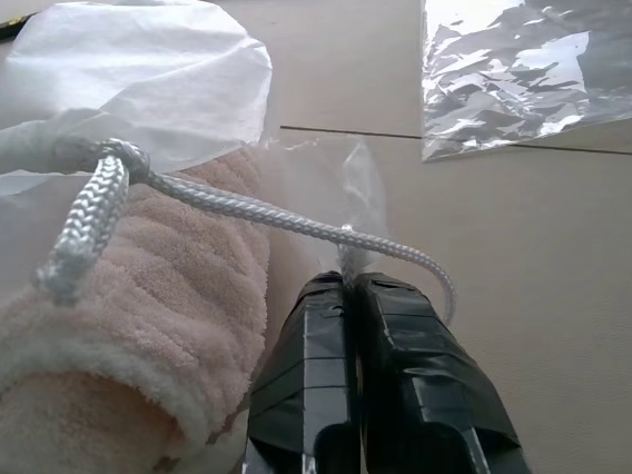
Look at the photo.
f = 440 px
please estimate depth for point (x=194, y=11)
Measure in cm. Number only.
18.2
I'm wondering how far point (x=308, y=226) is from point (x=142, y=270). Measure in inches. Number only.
1.5
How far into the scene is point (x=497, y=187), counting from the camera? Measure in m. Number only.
0.172
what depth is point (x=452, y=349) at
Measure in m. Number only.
0.065
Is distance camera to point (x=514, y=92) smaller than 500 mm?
yes
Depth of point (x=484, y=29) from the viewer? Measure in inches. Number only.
9.3
